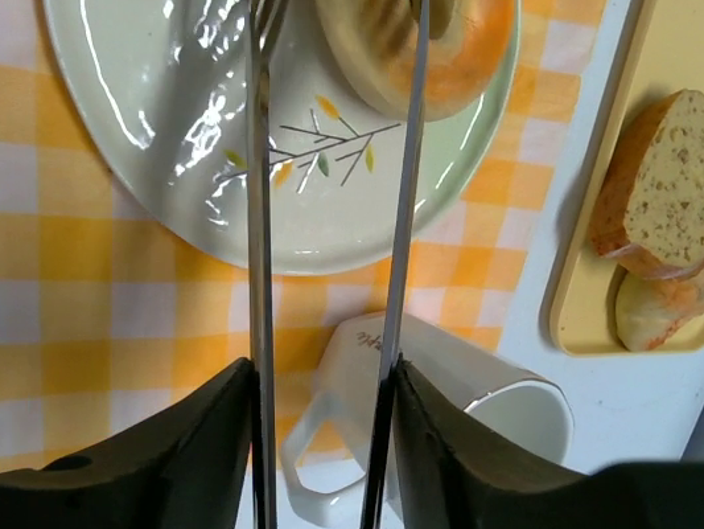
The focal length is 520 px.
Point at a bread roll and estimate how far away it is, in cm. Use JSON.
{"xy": [651, 308], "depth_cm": 36.3}
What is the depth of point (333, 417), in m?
0.252
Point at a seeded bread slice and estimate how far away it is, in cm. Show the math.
Pixel: (666, 193)
Opposite edges: (637, 274), (700, 93)
Span in pixels = √((700 − 637)² + (274 − 93)²) = 192 px
Real span ≈ 11.8 cm
Depth = focal length × real span / span in pixels = 520 × 11.8 / 192 = 32.0 cm
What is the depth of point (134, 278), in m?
0.219
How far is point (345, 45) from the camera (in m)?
0.197
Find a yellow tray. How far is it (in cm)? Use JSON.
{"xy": [698, 37], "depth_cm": 33.7}
